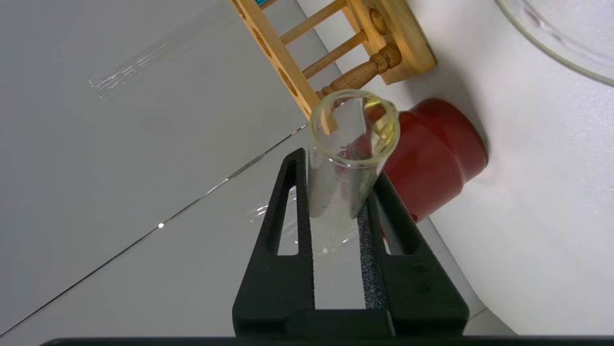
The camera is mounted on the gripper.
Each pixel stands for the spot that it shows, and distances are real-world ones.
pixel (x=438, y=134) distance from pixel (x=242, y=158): 27.2 cm
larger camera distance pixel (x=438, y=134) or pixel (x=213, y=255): Pixel (x=213, y=255)
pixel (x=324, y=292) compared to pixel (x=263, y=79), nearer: Pixel (x=263, y=79)
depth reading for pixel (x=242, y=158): 41.8 cm
